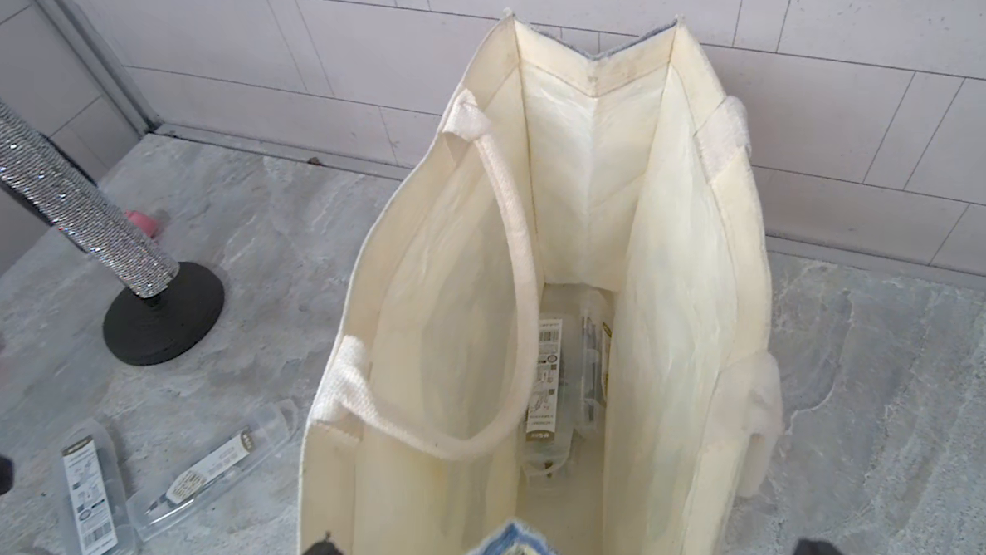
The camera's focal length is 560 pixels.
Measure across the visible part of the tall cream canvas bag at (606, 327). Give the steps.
Actual size ≈ 19.2 cm
Endpoints: (344, 313), (768, 336)
Size in the image = √((768 - 344)² + (336 - 313)²) = 425 px
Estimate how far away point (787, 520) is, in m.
0.45
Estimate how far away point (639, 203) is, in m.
0.45
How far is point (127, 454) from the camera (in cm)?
51.4
